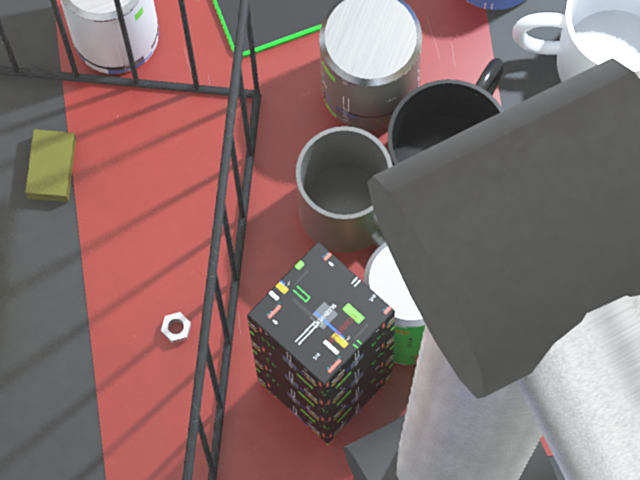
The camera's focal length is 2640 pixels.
[request] depth from camera for the box at pixel (322, 342)
Give it in feet. No need to be exact.
[reply] Approximately 6 ft.
[request] How far back from the lens is the nut at pixel (180, 336), in feet? No need to be exact.
[reply] Approximately 6 ft.
[request] In this picture, how far from the camera is the spot at (307, 22), in feet? No need to be exact.
[reply] Approximately 7 ft.
